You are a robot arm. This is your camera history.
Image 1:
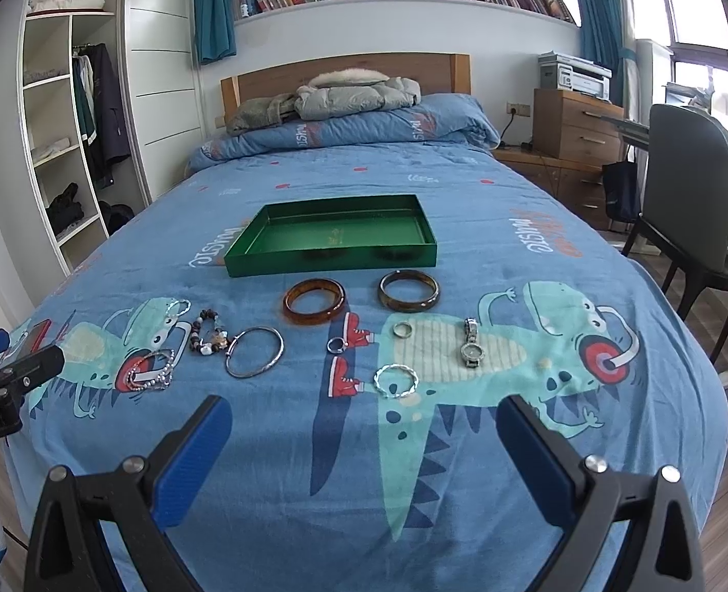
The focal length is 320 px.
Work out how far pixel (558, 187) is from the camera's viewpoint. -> 59.6 inches
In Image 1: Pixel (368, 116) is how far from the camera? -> 52.1 inches
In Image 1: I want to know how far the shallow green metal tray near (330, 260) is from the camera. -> 16.5 inches
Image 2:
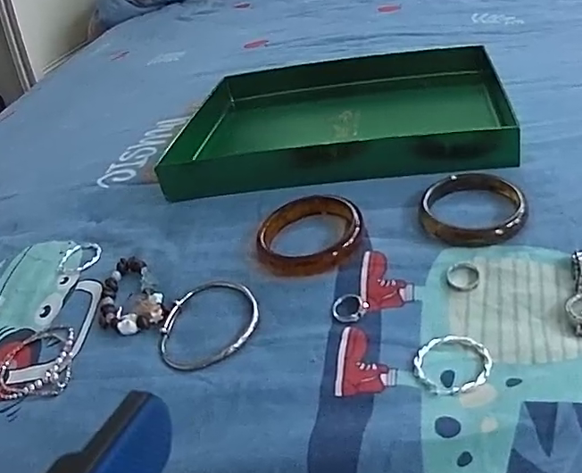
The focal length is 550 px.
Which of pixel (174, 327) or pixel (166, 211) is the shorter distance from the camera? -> pixel (174, 327)
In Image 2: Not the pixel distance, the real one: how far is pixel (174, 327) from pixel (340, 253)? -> 4.7 inches
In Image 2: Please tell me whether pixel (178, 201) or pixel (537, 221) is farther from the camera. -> pixel (178, 201)
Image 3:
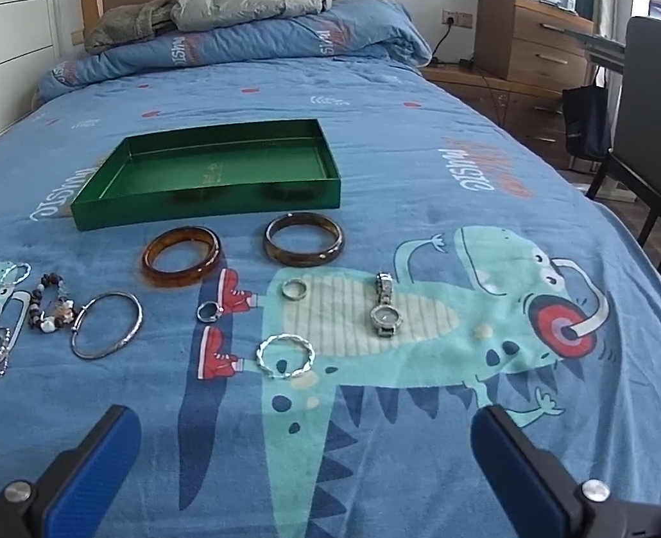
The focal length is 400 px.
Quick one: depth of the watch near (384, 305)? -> 12.1 inches
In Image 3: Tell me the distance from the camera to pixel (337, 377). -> 10.1 inches
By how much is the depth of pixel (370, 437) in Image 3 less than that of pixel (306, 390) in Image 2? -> 2.3 inches
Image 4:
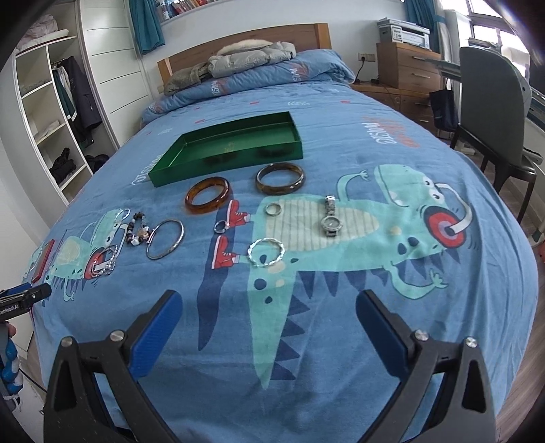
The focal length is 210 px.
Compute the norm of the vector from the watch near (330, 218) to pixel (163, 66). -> 84.8 inches
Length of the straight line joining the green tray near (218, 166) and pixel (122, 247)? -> 8.7 inches
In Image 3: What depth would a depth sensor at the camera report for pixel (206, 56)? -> 49.1 inches
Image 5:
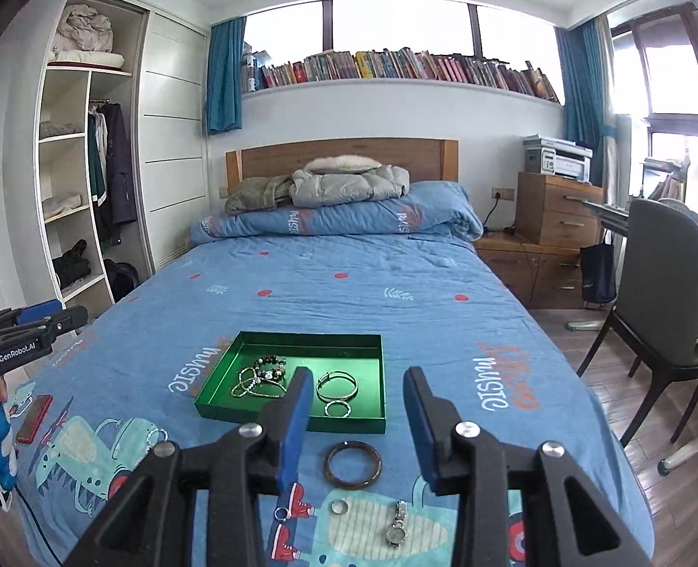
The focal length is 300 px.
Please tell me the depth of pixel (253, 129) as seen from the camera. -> 71.1 inches
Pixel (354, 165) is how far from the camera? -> 59.9 inches
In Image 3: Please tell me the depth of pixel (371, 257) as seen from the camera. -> 13.8 inches
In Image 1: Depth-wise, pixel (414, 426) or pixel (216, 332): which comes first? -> pixel (414, 426)
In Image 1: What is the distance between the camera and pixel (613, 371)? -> 9.7 inches
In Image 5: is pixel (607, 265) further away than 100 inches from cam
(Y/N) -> N
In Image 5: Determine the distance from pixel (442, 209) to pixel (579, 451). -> 50.2 inches
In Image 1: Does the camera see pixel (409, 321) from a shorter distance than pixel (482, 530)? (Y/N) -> N
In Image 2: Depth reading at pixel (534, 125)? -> 17.5 inches
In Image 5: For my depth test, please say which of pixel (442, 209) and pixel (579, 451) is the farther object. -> pixel (442, 209)
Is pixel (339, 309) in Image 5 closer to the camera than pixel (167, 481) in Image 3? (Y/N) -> N
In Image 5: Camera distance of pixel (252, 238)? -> 59.5 inches
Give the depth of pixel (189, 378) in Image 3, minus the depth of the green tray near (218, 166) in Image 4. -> -4.0 inches
